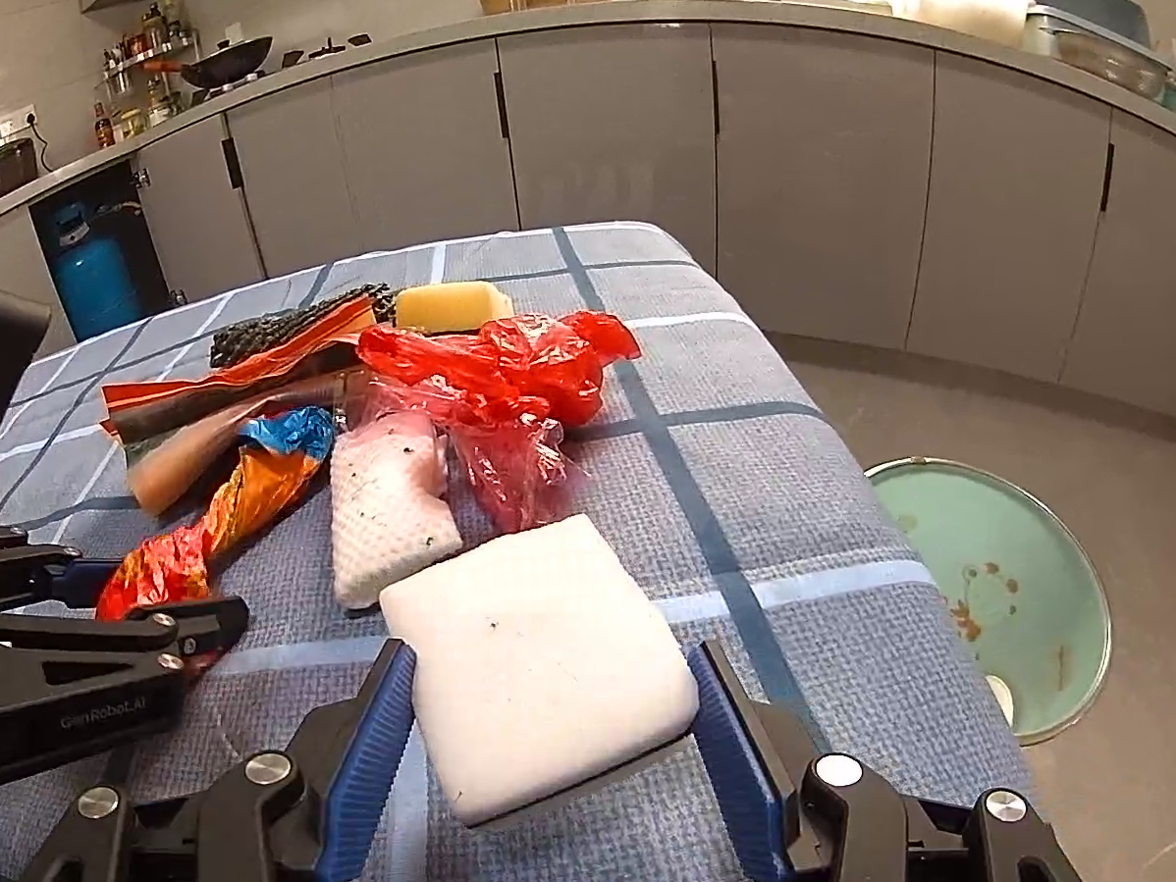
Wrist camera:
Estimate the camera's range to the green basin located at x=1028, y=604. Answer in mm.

~340 mm

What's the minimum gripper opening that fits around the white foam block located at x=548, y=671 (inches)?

~2.1 in

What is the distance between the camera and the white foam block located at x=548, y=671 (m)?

~0.114 m

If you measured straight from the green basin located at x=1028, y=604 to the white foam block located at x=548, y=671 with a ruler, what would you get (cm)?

~42.5 cm

